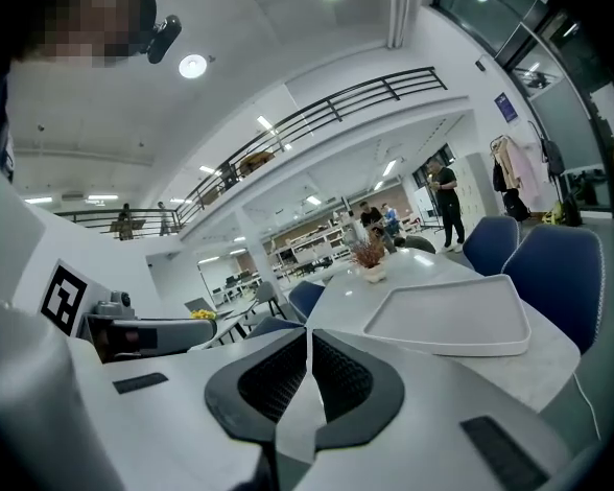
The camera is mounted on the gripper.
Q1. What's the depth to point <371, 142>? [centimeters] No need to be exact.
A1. ~252 centimeters.

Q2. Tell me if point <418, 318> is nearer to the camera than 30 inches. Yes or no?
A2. Yes.

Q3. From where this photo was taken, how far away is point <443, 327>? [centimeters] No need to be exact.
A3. ~27 centimeters.

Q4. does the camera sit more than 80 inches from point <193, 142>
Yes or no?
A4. Yes.

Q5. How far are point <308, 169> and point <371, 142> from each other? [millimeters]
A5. ~1279 millimeters.

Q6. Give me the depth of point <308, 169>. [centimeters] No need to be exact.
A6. ~283 centimeters.

